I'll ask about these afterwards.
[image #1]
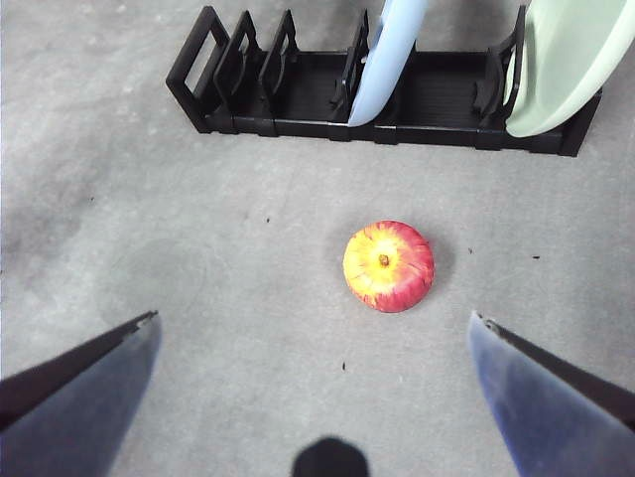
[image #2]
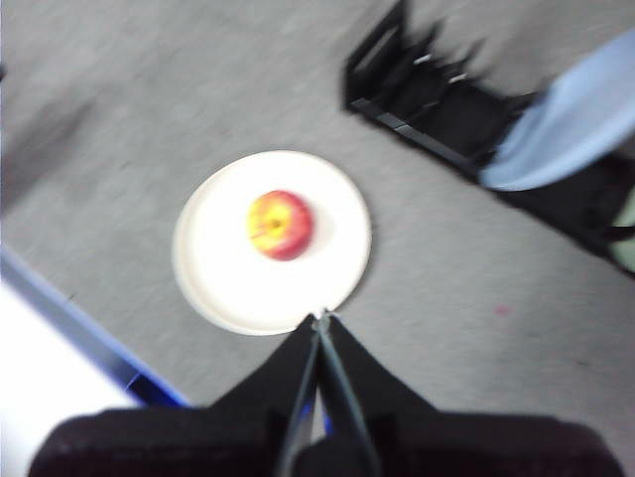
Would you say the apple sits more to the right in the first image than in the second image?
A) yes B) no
A
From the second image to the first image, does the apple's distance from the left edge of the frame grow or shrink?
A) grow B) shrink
A
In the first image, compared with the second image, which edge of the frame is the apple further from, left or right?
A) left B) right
A
